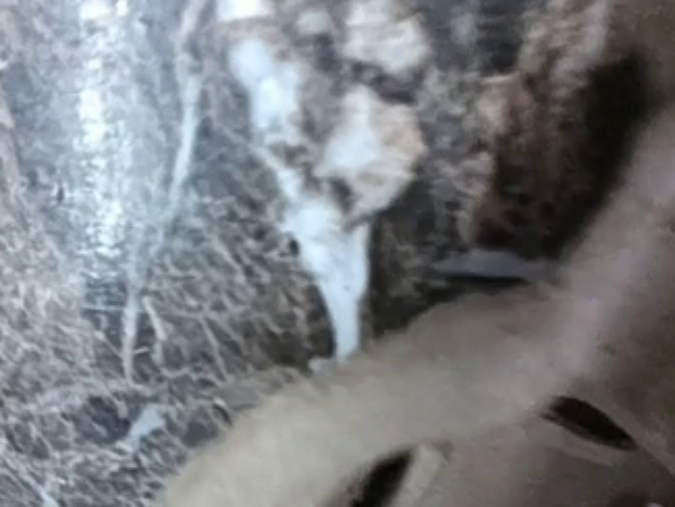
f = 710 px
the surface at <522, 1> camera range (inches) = 2.9
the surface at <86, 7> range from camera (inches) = 2.9
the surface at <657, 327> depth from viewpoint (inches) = 2.9
